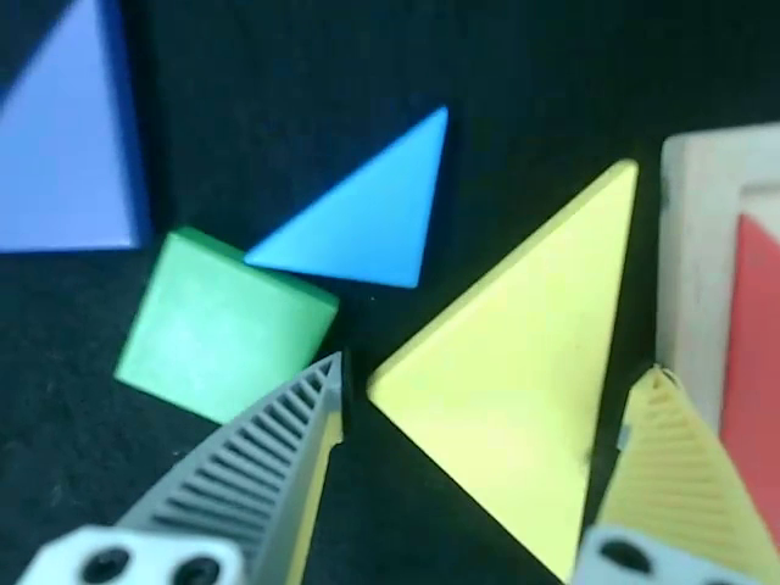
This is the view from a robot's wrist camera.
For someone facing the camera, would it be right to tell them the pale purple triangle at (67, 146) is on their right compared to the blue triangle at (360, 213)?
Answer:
Yes.
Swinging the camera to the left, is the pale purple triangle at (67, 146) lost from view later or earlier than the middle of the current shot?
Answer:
Later.
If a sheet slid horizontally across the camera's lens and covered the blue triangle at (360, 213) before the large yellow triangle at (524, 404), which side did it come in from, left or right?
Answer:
Left.
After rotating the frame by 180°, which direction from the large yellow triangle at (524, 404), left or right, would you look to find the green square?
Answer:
Right.
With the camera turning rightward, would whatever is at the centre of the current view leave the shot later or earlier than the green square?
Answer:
Later.
